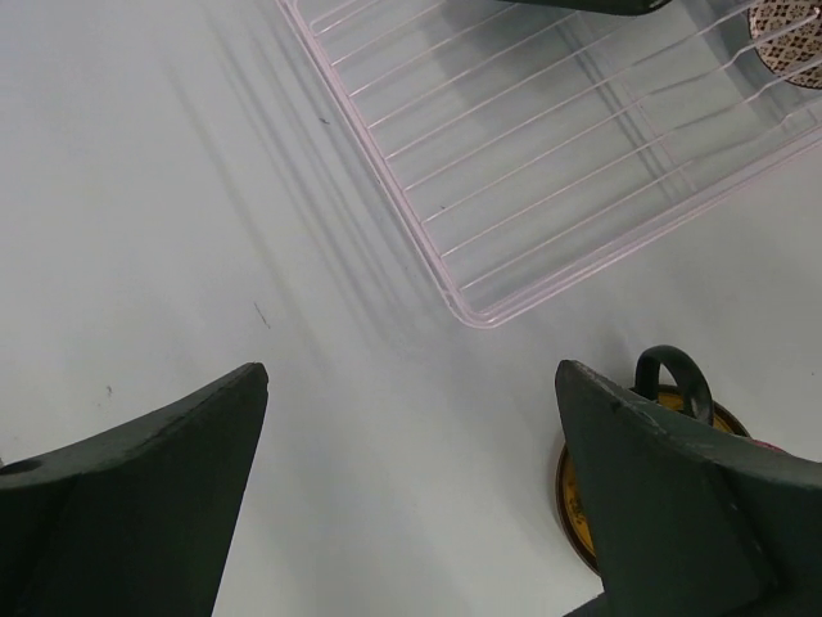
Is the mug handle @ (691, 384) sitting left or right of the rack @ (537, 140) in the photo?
right
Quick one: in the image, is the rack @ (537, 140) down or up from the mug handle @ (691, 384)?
up
